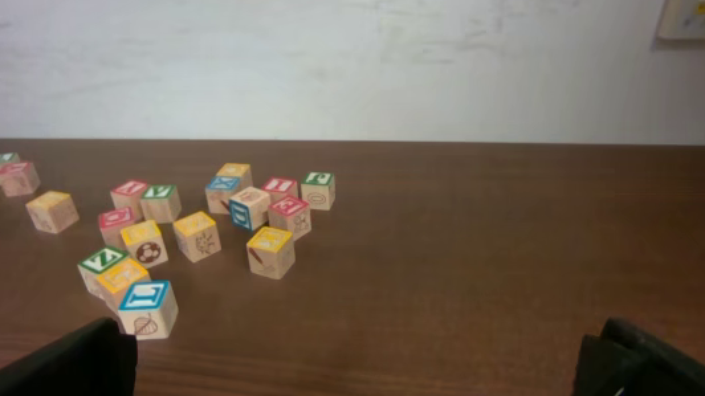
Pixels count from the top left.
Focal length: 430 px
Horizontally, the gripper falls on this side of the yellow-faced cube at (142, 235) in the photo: right
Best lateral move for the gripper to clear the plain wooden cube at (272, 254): right.
